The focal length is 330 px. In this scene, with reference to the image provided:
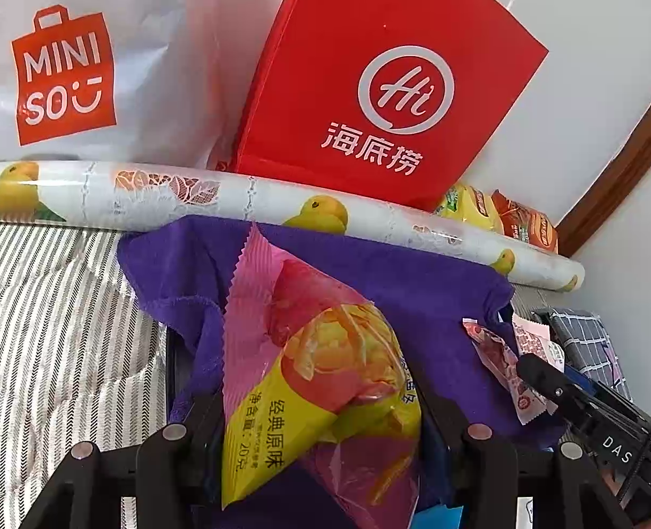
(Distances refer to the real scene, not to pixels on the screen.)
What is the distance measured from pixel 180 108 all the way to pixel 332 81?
0.118 metres

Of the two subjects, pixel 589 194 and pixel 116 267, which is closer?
pixel 116 267

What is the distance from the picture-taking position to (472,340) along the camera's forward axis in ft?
0.978

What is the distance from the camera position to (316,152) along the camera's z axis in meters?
0.282

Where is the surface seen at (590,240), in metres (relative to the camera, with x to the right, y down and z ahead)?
(0.604, -0.065, 0.570)

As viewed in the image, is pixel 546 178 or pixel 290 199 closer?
pixel 290 199

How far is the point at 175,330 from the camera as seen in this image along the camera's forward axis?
0.533 feet

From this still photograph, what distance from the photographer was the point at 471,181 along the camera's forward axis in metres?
0.489

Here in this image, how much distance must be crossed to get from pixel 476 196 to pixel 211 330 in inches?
15.74

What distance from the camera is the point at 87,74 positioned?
0.150m

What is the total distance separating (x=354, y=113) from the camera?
0.255 m

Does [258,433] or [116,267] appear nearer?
[258,433]

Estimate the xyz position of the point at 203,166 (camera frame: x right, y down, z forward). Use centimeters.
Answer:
(-11.2, -9.1, 28.0)

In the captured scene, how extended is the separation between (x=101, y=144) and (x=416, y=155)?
272mm

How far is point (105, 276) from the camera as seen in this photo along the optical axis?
19.8 centimetres

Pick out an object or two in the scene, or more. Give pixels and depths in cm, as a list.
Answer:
- red bag (385, 90): 24.0 cm
- chip bag (315, 384): 7.2 cm

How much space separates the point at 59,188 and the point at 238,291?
191mm

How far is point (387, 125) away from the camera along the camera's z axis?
268 millimetres
